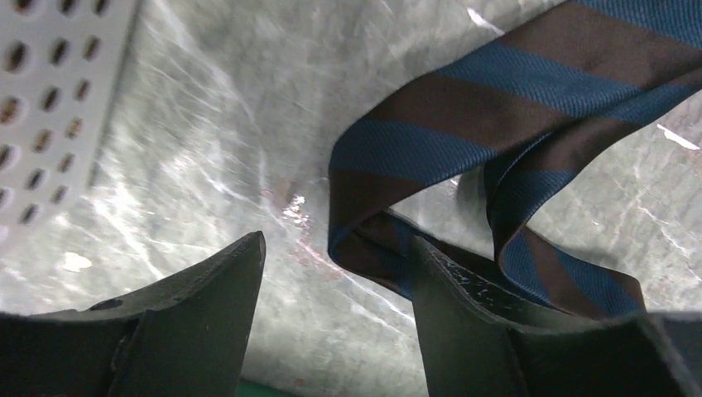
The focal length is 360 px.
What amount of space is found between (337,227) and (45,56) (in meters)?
0.109

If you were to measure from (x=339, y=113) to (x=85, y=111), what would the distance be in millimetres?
95

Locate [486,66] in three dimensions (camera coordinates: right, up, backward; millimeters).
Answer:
(52, 51, -136)

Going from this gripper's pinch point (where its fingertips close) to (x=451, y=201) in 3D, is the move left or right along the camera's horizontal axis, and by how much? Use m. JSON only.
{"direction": "right", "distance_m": 0.054}

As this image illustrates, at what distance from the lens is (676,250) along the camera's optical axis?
7.16 inches

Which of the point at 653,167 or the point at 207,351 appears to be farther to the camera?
the point at 653,167

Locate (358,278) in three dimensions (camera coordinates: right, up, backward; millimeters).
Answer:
(4, -40, -187)

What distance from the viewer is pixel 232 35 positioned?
13.6cm

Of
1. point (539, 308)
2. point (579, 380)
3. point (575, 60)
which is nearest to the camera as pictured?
point (579, 380)

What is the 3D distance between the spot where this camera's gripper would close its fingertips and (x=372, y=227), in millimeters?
24

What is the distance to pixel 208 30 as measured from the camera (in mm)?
135

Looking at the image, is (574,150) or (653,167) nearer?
(574,150)

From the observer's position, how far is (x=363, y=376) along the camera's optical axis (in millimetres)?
219

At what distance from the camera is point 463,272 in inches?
4.00

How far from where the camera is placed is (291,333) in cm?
20.3

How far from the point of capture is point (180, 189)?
16.4cm

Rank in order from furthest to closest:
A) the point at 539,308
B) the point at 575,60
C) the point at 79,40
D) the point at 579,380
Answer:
the point at 575,60, the point at 79,40, the point at 539,308, the point at 579,380

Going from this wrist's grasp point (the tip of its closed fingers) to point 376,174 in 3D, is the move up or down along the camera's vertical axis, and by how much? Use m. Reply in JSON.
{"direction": "up", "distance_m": 0.028}

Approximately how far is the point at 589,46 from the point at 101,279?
0.810 feet

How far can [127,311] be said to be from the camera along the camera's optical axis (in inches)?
2.66

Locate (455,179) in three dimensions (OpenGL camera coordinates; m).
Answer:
(0.048, 0.010, -0.163)

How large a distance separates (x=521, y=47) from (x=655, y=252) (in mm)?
135

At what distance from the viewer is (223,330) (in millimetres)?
102

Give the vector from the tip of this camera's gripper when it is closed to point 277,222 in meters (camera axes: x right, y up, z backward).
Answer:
(-0.029, 0.007, -0.022)

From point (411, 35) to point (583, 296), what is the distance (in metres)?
0.146

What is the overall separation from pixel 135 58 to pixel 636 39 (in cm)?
19.3
